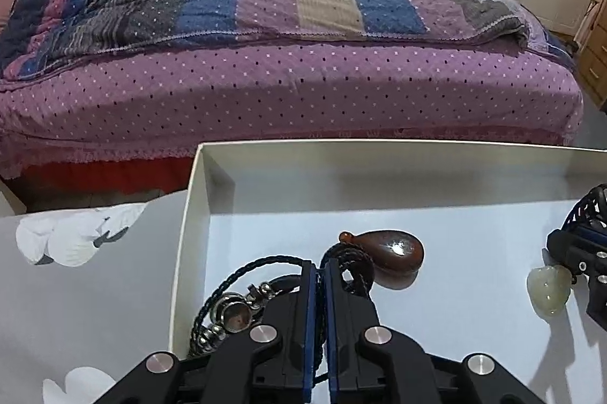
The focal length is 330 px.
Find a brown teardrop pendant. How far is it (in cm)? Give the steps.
Position in the image: (394, 255)
Endpoints: (381, 230), (381, 270)
Size in the image = 270 − 230 = 40 px
Real size ≈ 2.0 cm
Depth = focal length × real size ÷ size in the image = 330 × 2.0 ÷ 40 = 16.5 cm
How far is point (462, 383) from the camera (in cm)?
6.2
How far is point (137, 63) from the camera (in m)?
0.705
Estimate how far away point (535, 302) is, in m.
0.153
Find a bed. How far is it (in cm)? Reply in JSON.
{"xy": [265, 9], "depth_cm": 75.9}
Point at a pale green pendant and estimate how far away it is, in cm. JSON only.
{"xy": [548, 290], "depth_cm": 15.1}
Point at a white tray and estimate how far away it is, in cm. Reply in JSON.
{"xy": [426, 153], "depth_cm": 17.6}
